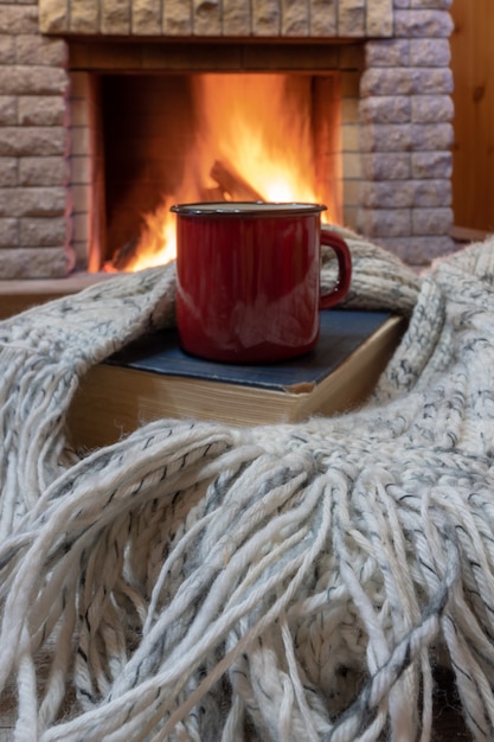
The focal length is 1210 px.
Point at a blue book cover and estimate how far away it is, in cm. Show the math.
Location: (262, 376)
Edge pixels: (106, 362), (387, 319)
Apparent span = sqrt((387 - 106)^2 + (362 - 319)^2) = 284 px
True span: about 16.4 cm
Depth = focal length * true span / apparent span = 1210 * 16.4 / 284 = 69.9 cm
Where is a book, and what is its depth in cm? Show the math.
Location: (233, 385)
Edge pixels: (70, 407), (390, 354)
Apparent span = sqrt((390 - 70)^2 + (407 - 354)^2) = 324 px
True span: about 18.4 cm
Depth = focal length * true span / apparent span = 1210 * 18.4 / 324 = 68.7 cm
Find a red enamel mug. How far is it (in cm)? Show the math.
Location: (252, 280)
Edge pixels: (179, 330), (328, 232)
Apparent span = sqrt((328 - 179)^2 + (330 - 232)^2) = 178 px
True span: about 10.1 cm
Depth = focal length * true span / apparent span = 1210 * 10.1 / 178 = 68.7 cm
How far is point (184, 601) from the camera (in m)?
0.57
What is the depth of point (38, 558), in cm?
57.5
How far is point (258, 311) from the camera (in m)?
0.69
